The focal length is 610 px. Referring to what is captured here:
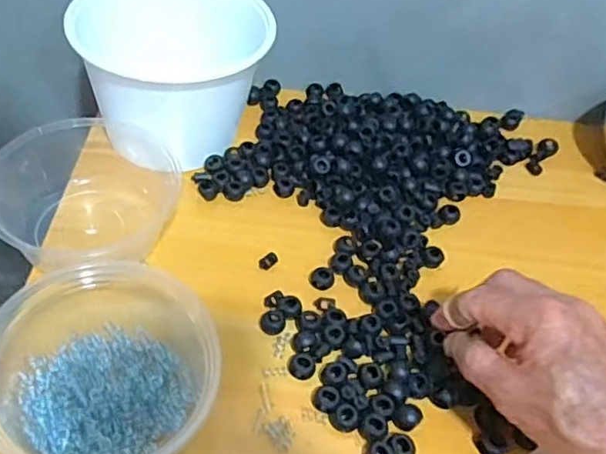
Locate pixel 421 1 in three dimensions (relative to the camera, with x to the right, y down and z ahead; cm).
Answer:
(10.4, -20.5, 57.4)

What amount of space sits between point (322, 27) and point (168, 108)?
192mm

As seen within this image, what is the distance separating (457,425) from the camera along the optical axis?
412mm

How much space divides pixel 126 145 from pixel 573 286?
385mm

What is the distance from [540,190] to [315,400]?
12.28 inches

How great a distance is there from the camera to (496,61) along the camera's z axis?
61.5 centimetres

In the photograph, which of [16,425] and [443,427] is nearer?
[16,425]

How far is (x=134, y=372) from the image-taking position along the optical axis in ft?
1.229

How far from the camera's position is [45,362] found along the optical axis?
368 mm

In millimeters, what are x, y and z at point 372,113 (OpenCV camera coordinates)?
(60, -104, 574)

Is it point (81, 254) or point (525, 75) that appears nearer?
point (81, 254)

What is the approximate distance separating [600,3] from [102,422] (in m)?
0.534

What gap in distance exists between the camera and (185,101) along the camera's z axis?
49.3cm

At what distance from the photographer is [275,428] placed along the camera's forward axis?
1.269 feet

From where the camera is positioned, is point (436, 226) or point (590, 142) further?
point (590, 142)

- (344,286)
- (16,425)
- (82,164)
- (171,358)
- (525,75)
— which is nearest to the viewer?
(16,425)

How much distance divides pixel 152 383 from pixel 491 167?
0.376 meters

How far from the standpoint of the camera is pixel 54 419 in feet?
1.117

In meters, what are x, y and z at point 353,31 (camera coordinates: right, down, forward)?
(0.044, -0.187, 0.597)

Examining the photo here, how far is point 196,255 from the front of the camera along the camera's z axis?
473 millimetres

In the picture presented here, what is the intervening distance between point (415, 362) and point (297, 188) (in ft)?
0.599

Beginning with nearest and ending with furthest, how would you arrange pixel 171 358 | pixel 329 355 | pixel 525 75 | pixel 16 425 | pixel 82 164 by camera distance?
pixel 16 425 < pixel 171 358 < pixel 329 355 < pixel 82 164 < pixel 525 75

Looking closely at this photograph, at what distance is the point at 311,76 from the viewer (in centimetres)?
62.6
